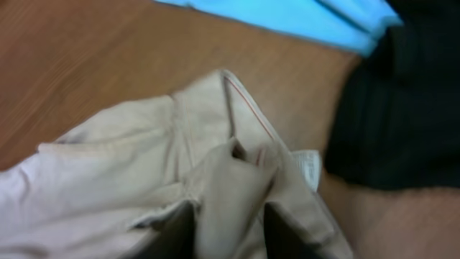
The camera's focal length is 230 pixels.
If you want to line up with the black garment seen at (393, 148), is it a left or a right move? right
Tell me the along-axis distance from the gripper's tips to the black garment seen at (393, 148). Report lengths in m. roughly 0.078 m
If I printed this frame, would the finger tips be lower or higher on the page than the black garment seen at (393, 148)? lower
